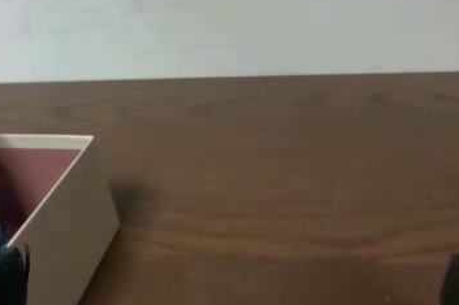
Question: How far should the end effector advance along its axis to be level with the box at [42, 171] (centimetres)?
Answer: Around 22.1 centimeters.

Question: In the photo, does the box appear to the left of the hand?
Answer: Yes.

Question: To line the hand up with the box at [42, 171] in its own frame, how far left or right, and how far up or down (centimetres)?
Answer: 15.5 centimeters left, 9.9 centimeters down.

